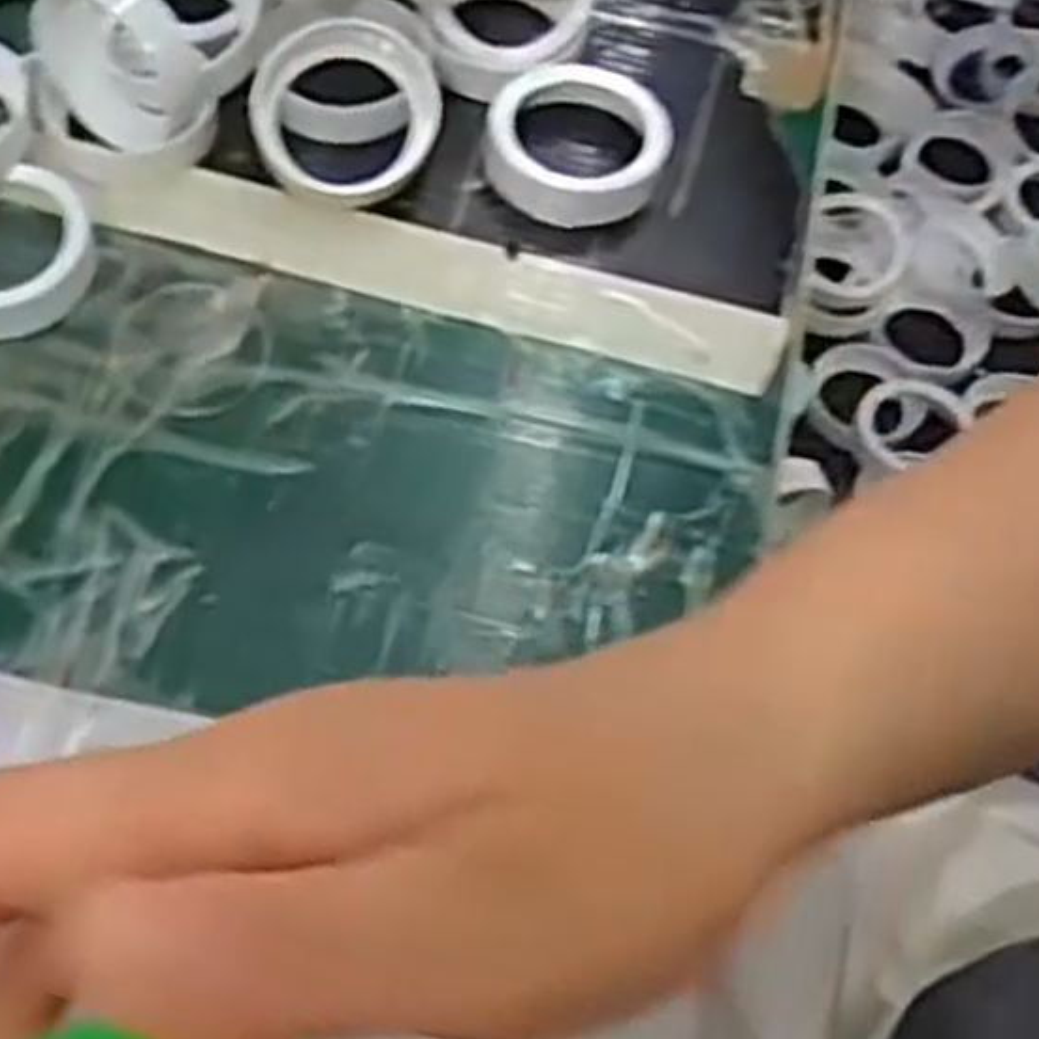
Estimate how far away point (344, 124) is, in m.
0.442
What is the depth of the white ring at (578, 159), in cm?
45.1
